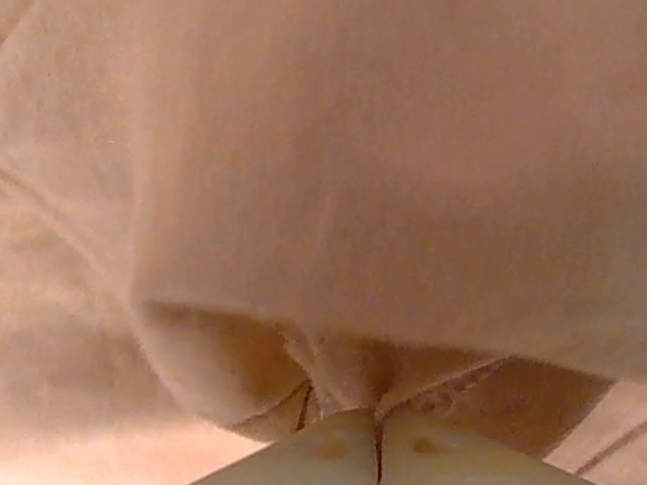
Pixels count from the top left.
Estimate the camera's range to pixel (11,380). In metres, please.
Maybe 0.128 metres.
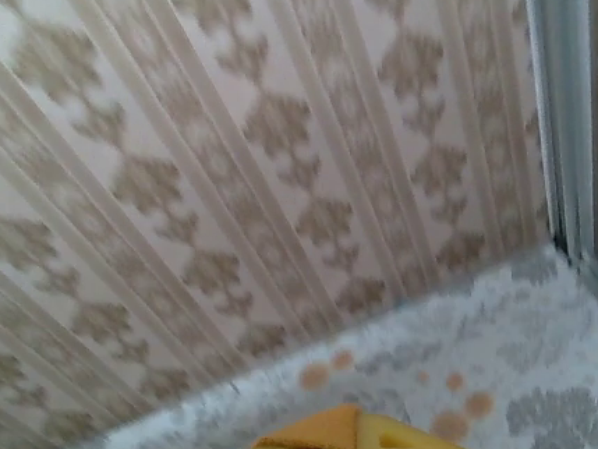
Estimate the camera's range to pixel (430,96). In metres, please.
Maybe 0.546 metres.
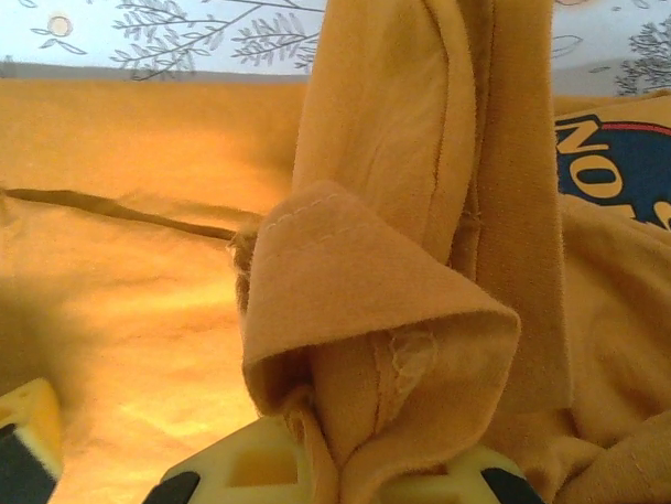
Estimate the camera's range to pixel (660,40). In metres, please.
Maybe 0.195 metres.
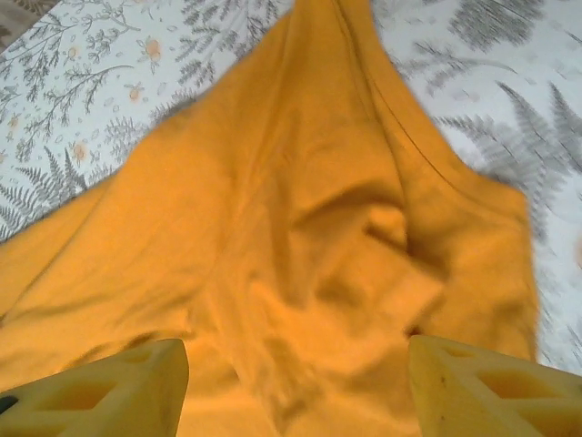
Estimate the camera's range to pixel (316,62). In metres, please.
Maybe 0.246 metres.
